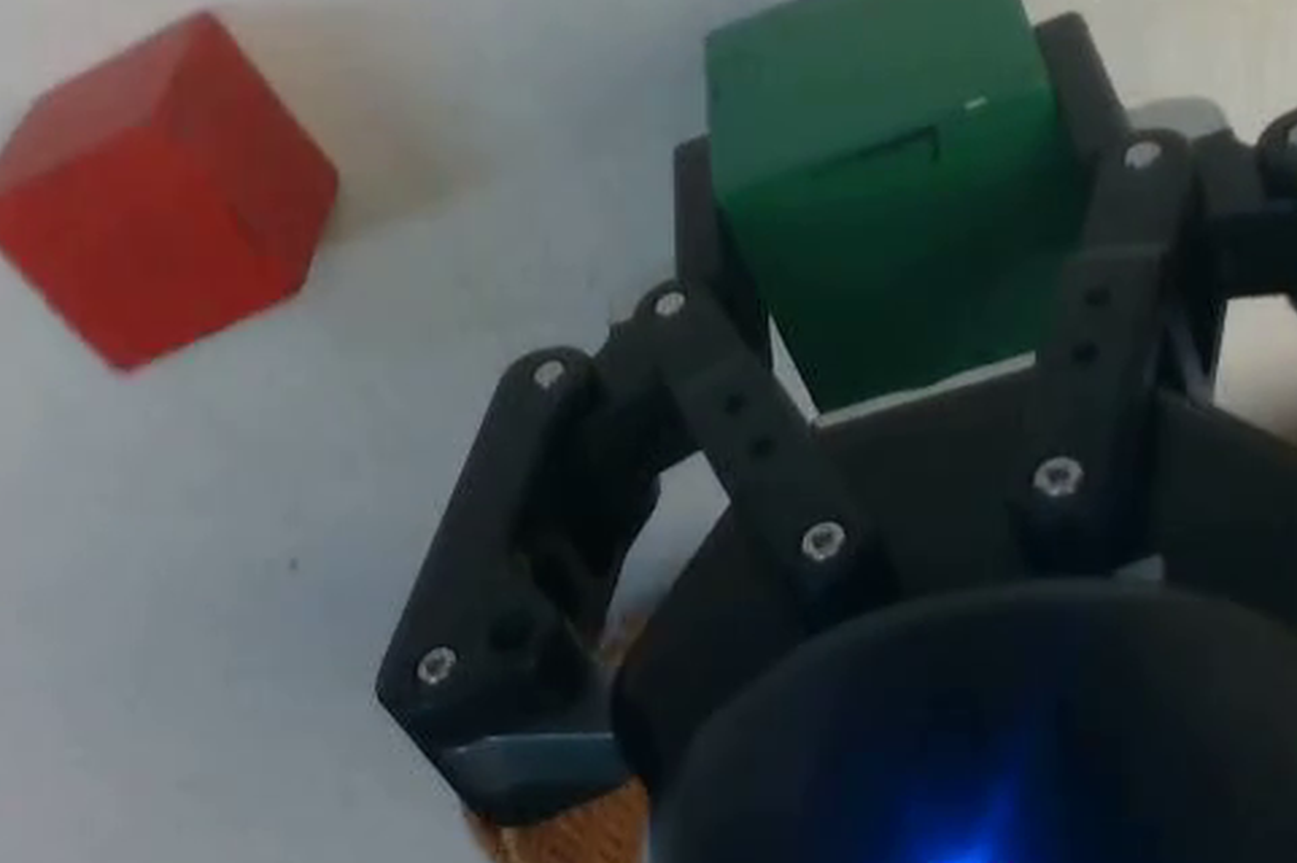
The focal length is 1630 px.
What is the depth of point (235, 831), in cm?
53.2
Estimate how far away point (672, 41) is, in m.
0.359
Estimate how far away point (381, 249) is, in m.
0.393
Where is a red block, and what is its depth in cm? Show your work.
Location: (157, 195)
Edges: (42, 292), (283, 105)
Span in pixels = √((283 - 42)² + (292 - 105)²) = 305 px
True span ≈ 6.5 cm
Distance from the camera = focal length · true span / span in pixels = 1630 · 6.5 / 305 = 34.7 cm
